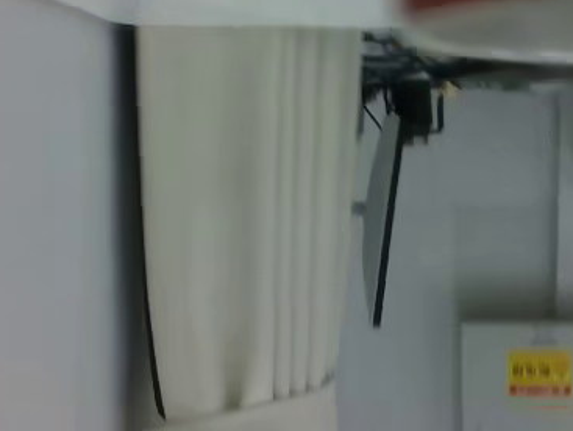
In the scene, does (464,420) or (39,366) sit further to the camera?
(464,420)

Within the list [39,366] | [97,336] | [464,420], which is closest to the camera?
[39,366]

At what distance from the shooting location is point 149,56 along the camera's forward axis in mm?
776

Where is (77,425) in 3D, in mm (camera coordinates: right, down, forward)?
(-153, 154, 715)

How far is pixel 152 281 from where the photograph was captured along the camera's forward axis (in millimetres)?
792

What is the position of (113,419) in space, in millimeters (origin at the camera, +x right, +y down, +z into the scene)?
(-141, 166, 790)

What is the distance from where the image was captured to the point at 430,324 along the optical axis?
9.972 ft

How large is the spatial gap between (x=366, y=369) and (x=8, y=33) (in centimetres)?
258.2

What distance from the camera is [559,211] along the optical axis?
9.765 feet

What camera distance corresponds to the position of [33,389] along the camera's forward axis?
2.092 feet

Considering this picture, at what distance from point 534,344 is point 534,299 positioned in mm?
148

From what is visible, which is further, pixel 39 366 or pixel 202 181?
pixel 202 181

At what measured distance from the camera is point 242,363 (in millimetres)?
794

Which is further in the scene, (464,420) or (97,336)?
(464,420)

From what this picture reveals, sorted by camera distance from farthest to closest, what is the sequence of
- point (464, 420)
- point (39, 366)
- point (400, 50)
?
point (464, 420)
point (400, 50)
point (39, 366)

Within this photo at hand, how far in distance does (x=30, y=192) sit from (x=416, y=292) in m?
2.504

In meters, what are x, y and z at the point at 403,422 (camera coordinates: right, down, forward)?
(0.374, 0.662, 3.045)

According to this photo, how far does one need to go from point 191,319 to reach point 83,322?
0.097m

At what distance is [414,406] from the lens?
304.1cm

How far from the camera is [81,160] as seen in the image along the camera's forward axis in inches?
28.25

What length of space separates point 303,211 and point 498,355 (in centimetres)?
229.1

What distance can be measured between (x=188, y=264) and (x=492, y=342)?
91.27 inches

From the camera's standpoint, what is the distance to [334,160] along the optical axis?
0.816m
